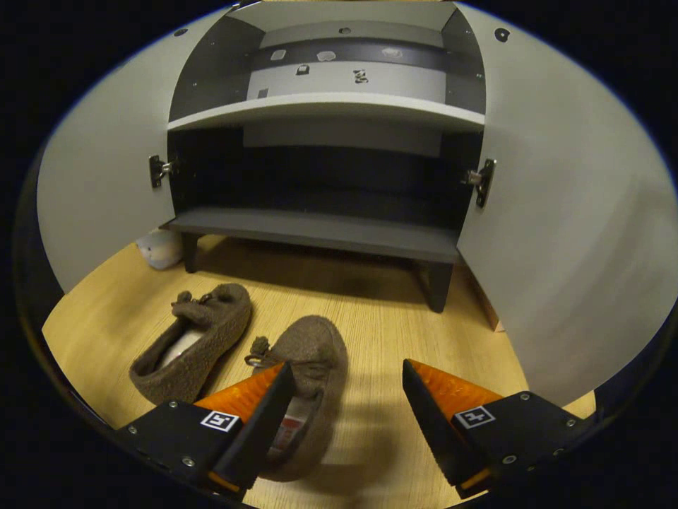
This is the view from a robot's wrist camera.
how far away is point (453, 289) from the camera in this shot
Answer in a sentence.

Point (453, 289) lies at roughly 38.4 centimetres from the camera.

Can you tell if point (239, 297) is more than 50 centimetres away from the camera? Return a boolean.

false

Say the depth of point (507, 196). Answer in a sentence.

From the viewpoint of this photo, point (507, 196) is 15.8 centimetres away.

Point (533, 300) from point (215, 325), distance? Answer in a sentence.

The 3D distance between point (533, 300) and point (215, 325) comes to 30.8 centimetres.

